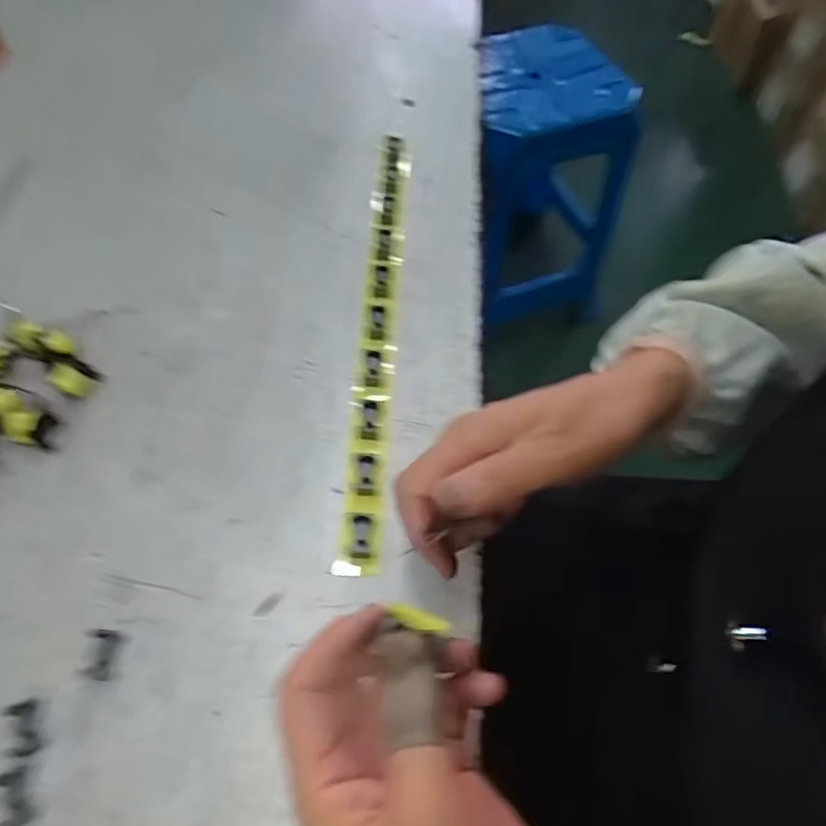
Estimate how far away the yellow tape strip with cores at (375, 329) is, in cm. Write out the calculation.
Endpoints: (402, 140), (355, 576)
True span: about 28.9 cm
Apparent span = sqrt((402 - 355)^2 + (576 - 140)^2) = 439 px
Focal length: about 590 px
Distance from the camera = focal length * true span / apparent span = 590 * 28.9 / 439 = 38.8 cm
